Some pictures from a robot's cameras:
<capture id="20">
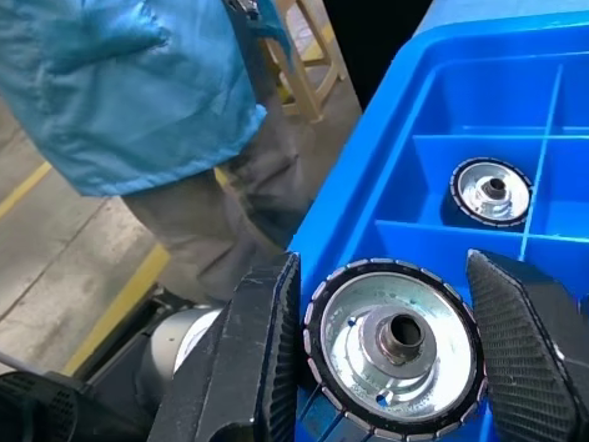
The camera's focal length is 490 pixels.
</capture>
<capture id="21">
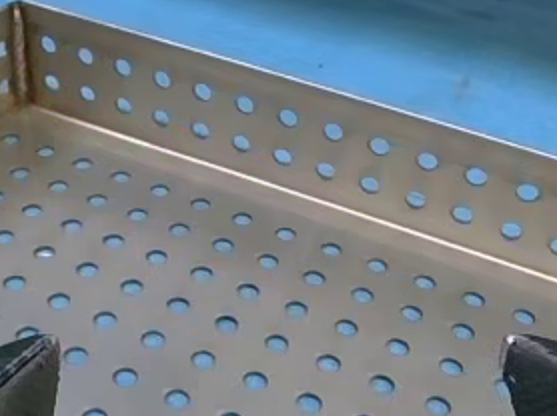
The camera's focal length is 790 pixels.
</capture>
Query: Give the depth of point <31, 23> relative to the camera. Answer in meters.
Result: 0.273
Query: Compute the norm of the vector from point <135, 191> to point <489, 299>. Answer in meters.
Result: 0.115
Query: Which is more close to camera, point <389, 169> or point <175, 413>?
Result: point <175, 413>
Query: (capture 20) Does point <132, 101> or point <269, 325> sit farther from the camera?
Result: point <132, 101>
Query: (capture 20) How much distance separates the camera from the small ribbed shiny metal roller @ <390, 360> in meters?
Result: 0.084
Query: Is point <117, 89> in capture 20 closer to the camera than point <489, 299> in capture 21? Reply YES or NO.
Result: NO
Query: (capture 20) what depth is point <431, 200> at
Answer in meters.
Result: 0.211
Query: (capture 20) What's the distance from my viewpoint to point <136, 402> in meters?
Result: 0.329
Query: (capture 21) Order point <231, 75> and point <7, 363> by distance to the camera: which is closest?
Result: point <7, 363>
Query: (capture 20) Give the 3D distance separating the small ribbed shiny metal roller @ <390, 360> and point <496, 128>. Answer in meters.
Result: 0.175
